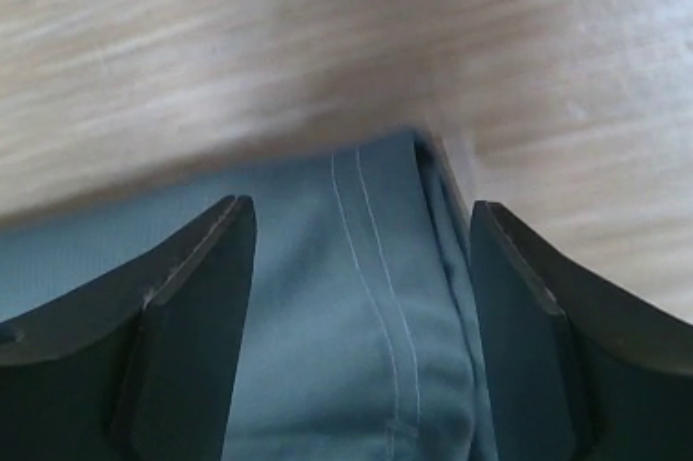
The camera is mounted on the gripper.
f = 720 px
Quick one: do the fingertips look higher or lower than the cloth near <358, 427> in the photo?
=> higher
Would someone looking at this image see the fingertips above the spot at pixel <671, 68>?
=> no
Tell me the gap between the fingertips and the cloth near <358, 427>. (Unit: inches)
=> ~3 inches
